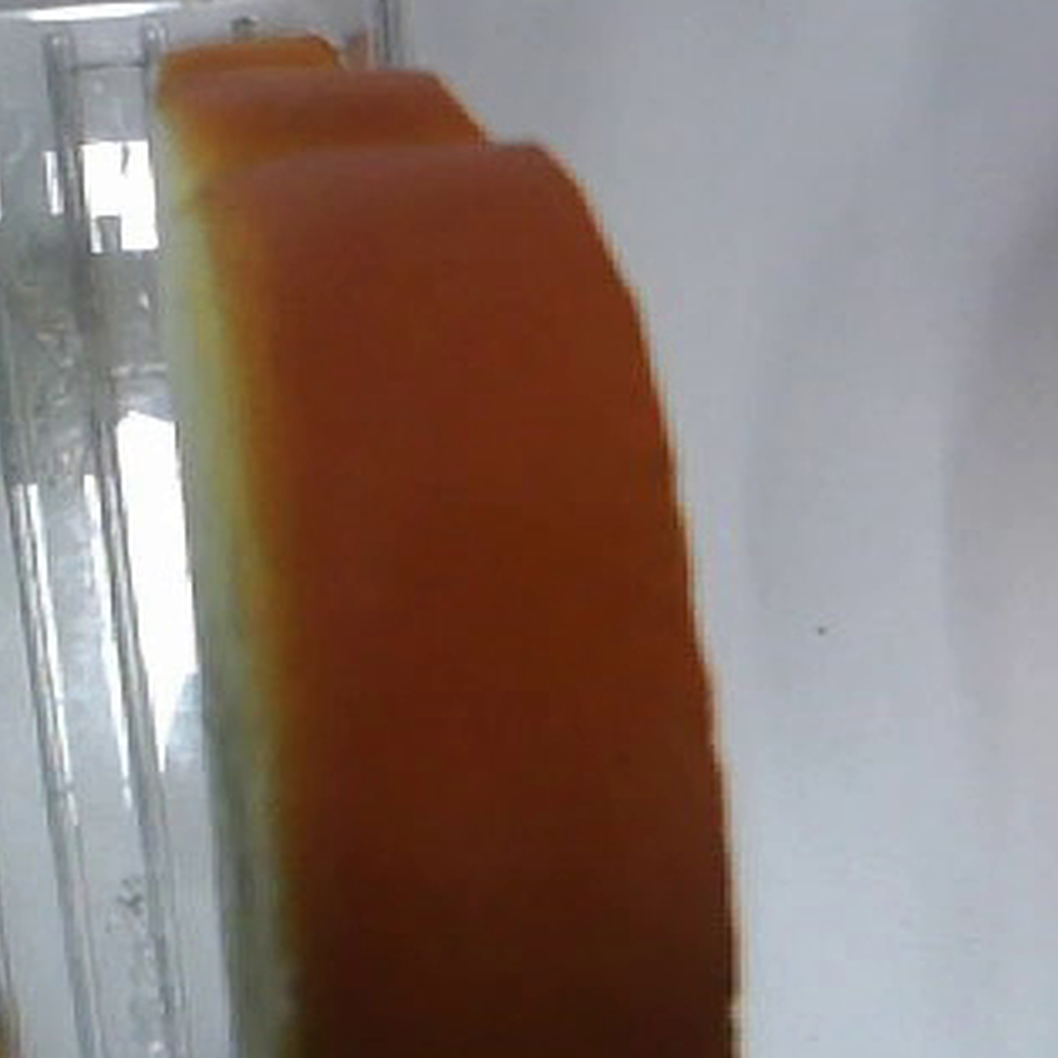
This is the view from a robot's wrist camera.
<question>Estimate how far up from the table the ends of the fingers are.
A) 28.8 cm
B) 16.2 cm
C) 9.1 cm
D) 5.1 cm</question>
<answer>C)</answer>
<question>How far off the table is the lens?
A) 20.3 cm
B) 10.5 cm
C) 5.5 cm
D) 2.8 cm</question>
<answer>A)</answer>
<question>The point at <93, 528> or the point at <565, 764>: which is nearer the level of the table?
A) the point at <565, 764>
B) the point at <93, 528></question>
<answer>B)</answer>
